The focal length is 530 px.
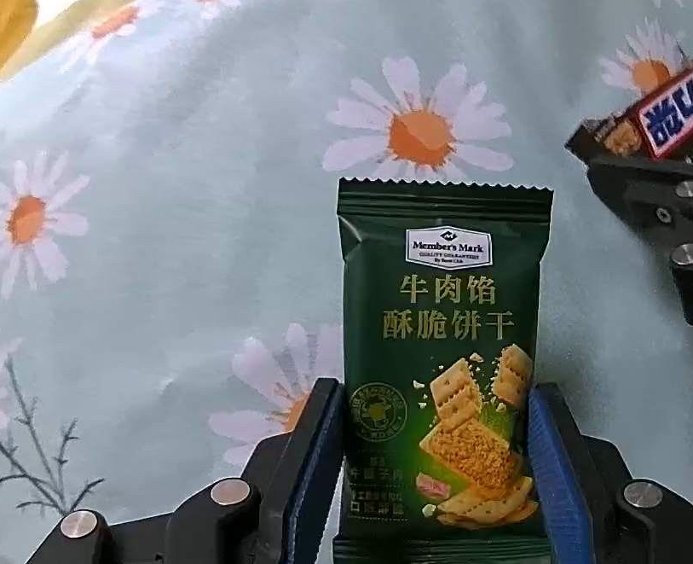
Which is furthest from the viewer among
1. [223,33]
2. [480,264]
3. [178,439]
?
[223,33]

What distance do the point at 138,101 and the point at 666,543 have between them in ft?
0.630

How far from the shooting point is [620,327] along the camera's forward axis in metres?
0.142

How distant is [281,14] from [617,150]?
0.125 m

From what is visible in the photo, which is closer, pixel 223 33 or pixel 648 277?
pixel 648 277

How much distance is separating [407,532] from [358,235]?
0.067m

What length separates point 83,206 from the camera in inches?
6.47

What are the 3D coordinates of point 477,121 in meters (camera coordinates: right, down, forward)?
(0.042, -0.053, 0.162)

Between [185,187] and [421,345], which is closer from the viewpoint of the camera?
[421,345]

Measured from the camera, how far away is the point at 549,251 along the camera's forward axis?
15.0 cm

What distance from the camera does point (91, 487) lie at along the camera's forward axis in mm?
140

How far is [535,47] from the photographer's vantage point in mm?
168

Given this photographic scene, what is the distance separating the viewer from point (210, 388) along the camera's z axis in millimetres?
147

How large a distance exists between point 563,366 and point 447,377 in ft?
0.170

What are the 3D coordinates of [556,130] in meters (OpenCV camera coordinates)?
(0.069, -0.051, 0.160)

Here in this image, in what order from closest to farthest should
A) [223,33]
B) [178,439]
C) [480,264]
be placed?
1. [480,264]
2. [178,439]
3. [223,33]

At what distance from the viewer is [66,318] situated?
0.511 feet

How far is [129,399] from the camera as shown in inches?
5.78

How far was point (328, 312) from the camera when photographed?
0.150 metres

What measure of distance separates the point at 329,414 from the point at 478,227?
0.166ft

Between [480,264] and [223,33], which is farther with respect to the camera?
[223,33]

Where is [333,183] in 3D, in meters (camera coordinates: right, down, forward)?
(-0.004, -0.030, 0.160)

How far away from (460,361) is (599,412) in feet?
0.196
